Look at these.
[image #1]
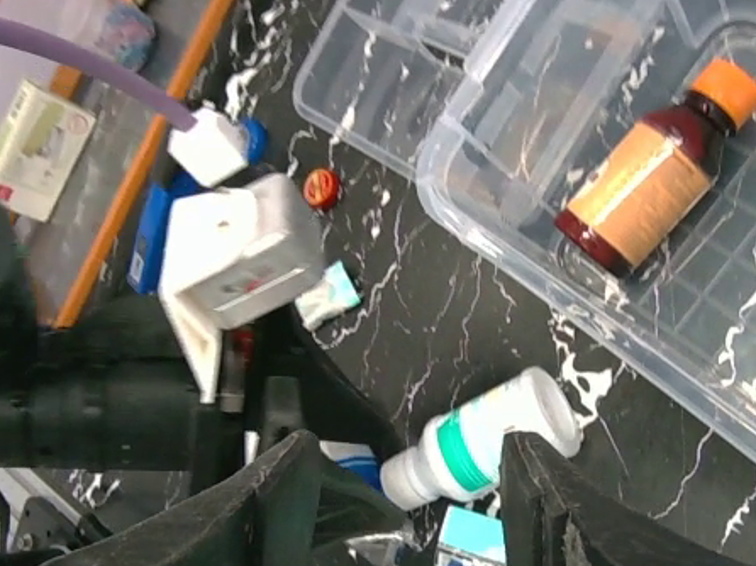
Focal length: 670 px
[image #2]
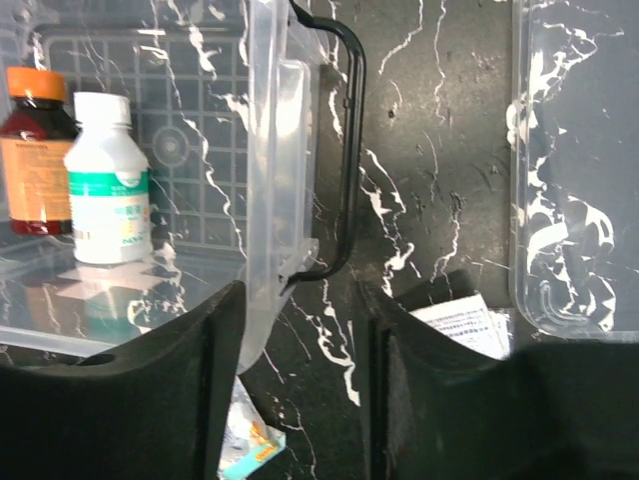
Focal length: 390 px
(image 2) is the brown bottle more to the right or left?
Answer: Left.
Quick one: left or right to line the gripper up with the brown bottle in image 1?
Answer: Right.
